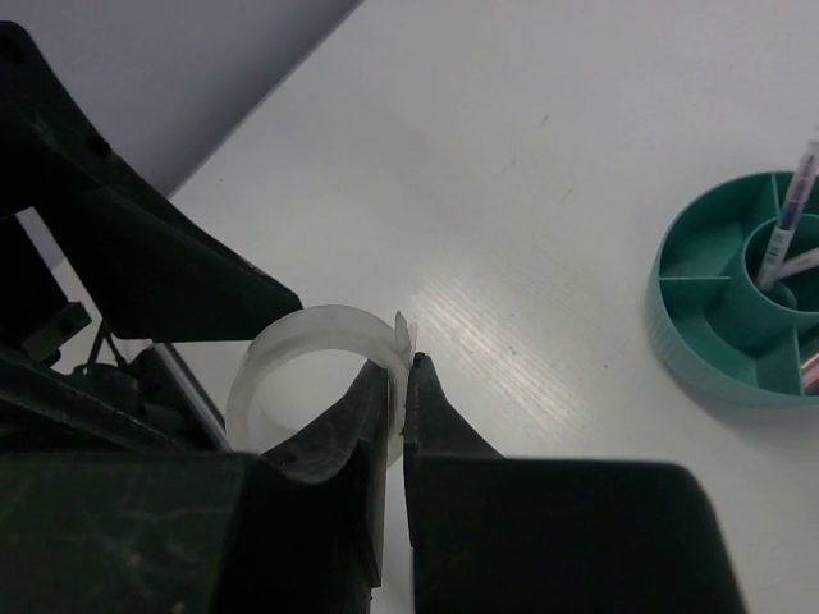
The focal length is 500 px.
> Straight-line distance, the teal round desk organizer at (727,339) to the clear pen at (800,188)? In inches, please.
5.0 inches
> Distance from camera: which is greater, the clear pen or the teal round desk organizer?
the teal round desk organizer
